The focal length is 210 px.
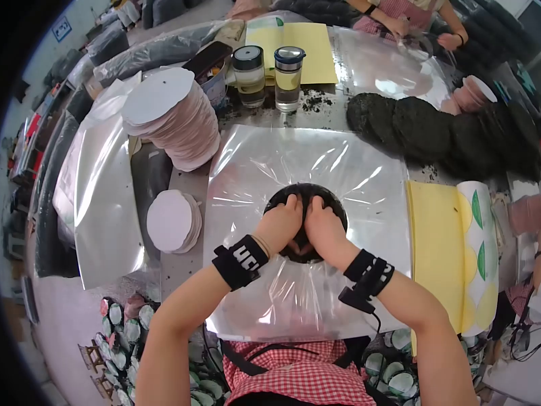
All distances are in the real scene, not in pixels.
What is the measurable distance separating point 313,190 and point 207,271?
0.910ft

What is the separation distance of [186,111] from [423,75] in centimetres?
110.8

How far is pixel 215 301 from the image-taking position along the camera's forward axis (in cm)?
30.5

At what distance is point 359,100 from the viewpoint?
0.538 metres

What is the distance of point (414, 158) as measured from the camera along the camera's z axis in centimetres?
47.0

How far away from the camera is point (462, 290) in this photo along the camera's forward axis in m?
0.365

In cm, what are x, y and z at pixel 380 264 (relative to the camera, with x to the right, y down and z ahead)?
(18.4, 10.4, 30.4)

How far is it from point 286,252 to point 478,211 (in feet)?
1.886

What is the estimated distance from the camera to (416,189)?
0.461m

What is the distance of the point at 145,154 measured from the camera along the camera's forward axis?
1.753ft

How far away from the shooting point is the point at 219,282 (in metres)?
0.309

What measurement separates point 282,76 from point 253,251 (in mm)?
400

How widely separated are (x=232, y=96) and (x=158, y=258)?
507 mm

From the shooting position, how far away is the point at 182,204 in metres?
0.463

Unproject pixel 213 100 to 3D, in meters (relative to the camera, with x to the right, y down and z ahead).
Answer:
(-0.174, -0.292, 0.530)

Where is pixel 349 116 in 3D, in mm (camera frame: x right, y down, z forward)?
(220, -255, 533)

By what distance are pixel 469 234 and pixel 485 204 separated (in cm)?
12.5

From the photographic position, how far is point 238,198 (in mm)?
461
